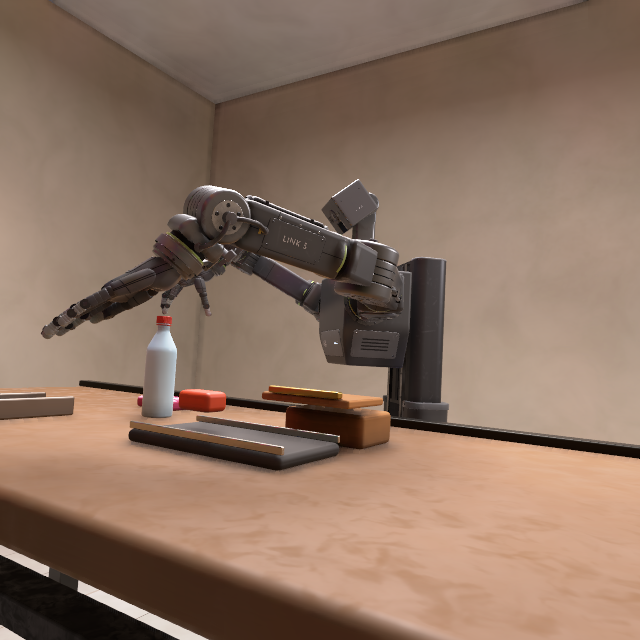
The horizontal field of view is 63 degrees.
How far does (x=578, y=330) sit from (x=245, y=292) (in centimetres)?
229.4

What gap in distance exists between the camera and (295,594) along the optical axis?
0.972 feet

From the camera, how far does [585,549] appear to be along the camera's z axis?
1.278 feet

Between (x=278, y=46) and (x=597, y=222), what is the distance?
7.460ft

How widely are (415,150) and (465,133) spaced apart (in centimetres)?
32.2

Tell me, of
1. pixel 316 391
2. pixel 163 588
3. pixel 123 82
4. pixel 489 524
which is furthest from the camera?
pixel 123 82

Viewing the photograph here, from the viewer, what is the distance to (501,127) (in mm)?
3069

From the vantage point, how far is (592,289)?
274.2 cm

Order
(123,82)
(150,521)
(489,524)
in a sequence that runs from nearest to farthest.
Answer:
1. (150,521)
2. (489,524)
3. (123,82)

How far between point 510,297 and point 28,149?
113.67 inches

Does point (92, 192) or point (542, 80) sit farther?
point (92, 192)

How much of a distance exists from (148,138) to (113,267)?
987 mm

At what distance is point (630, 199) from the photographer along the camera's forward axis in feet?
8.814

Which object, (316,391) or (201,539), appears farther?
(316,391)

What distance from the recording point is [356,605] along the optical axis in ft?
0.925

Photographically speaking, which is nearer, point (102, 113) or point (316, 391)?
point (316, 391)

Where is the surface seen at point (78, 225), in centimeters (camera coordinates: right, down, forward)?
(-152.0, -59.5, 331.5)

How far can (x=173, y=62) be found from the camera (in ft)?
12.275

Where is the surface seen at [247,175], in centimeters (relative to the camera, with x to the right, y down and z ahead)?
(-56.2, -112.0, 408.1)

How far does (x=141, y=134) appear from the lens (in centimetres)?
371.5

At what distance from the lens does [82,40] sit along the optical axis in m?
3.323

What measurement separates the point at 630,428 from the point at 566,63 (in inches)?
78.13

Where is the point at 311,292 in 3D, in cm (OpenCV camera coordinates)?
(-2.5, -8.0, 153.9)
